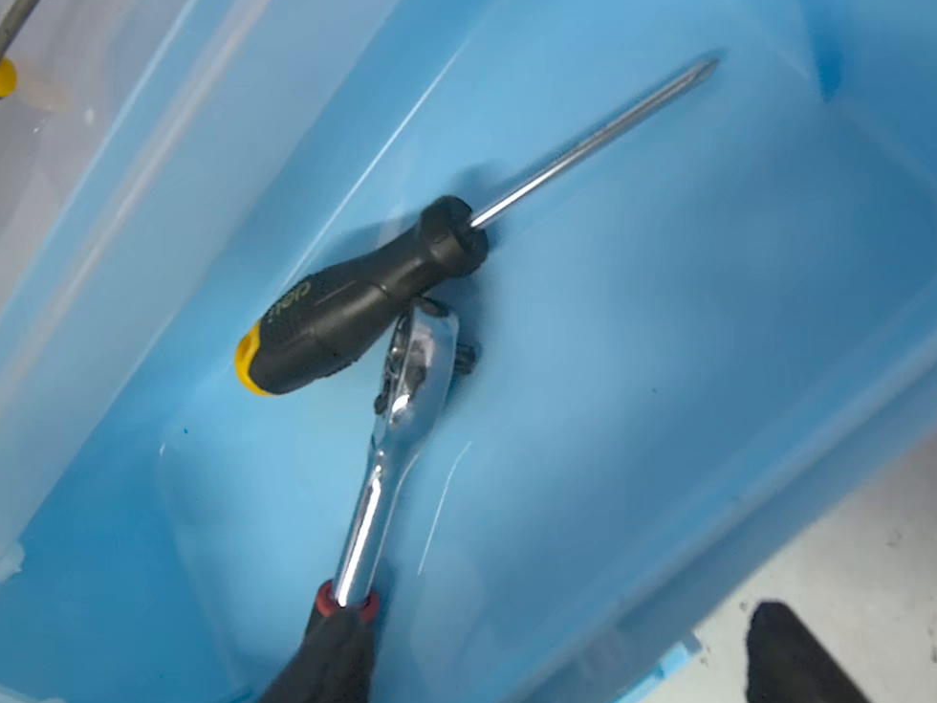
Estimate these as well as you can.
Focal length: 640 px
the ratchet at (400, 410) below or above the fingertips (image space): Above.
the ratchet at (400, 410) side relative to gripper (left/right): Left.
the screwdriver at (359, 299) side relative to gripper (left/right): Left.
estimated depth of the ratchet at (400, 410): 183 mm.
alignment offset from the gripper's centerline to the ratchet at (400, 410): Left: 44 mm, down: 25 mm.
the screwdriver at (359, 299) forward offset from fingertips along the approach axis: 99 mm.
